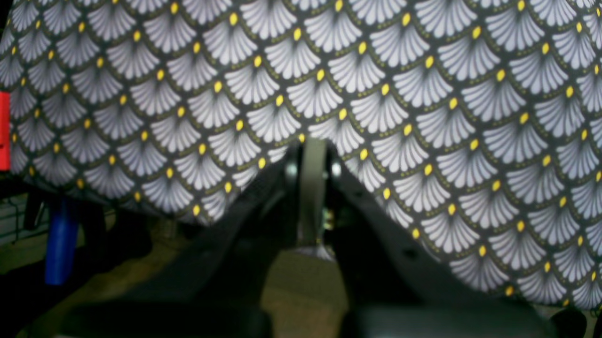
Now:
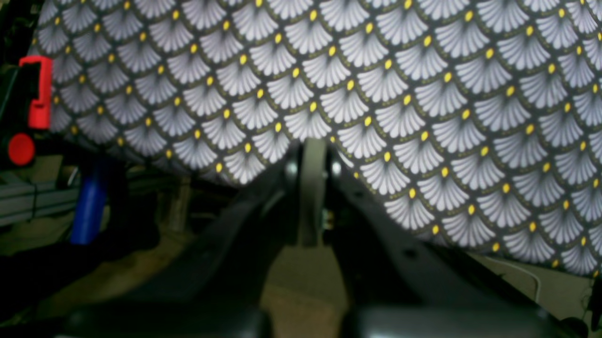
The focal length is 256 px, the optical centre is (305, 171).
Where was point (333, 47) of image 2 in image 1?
[321, 70]
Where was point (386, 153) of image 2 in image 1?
[386, 189]
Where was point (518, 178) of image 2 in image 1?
[533, 215]
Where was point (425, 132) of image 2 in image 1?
[429, 165]
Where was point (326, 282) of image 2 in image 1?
[323, 282]
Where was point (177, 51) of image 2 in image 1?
[141, 78]
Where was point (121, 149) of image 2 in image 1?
[81, 192]
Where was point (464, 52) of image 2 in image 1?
[472, 75]
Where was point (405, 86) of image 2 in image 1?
[405, 114]
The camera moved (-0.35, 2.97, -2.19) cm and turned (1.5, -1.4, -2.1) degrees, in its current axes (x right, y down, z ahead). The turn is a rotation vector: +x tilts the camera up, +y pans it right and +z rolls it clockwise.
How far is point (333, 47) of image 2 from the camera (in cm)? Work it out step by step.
In image 1: (321, 70)
Lens distortion: small
With the camera's turn undone = (321, 70) rotated by (-1.5, 1.4, 2.1) degrees = (331, 78)
Disparity in y = 78 - 47 = 31 px
Pixels from centre = 78 - 171 = -93 px
Depth = (focal length * move down - pixels from centre * move ahead) / disparity = (256 * 2.97 - (-93) * (-2.19)) / 31 = (760.32 - 203.67) / 31 = 556.65 / 31 = 18.0 cm
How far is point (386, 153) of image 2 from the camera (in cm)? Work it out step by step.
In image 1: (386, 189)
Lens distortion: small
With the camera's turn undone = (386, 189) rotated by (-1.5, 1.4, 2.1) degrees = (392, 199)
Disparity in y = 199 - 153 = 46 px
Pixels from centre = 199 - 171 = 28 px
Depth = (focal length * move down - pixels from centre * move ahead) / disparity = (256 * 2.97 - 28 * (-2.19)) / 46 = (760.32 - (-61.32)) / 46 = 821.64 / 46 = 17.9 cm
